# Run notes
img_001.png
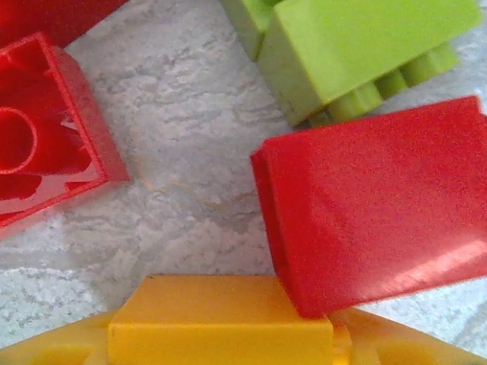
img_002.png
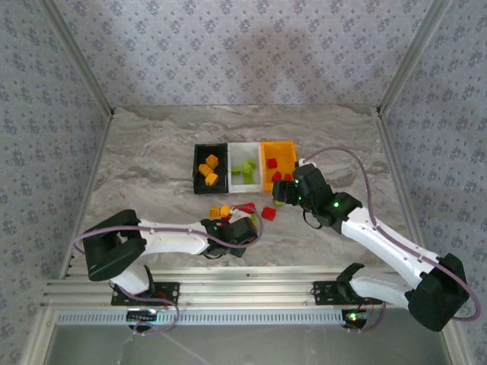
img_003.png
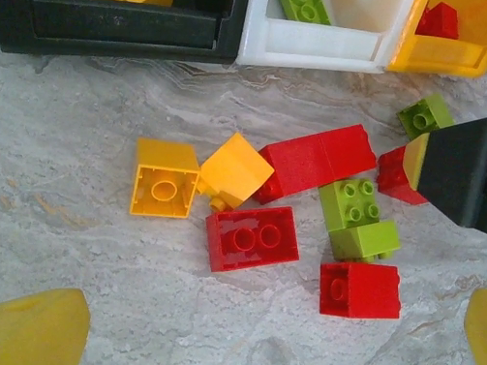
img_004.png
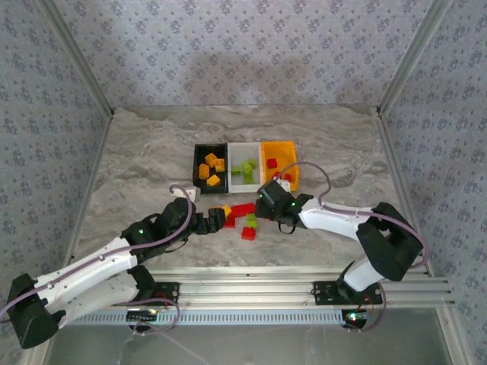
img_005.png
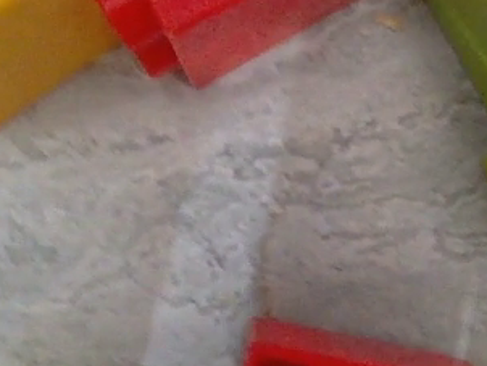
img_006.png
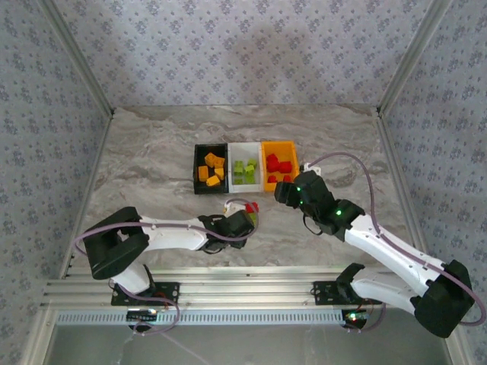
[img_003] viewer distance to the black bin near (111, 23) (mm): 193
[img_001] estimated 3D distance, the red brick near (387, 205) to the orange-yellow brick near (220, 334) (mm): 36
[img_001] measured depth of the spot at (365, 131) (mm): 65
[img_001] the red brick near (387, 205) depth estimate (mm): 65
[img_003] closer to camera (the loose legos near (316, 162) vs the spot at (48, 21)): spot at (48, 21)
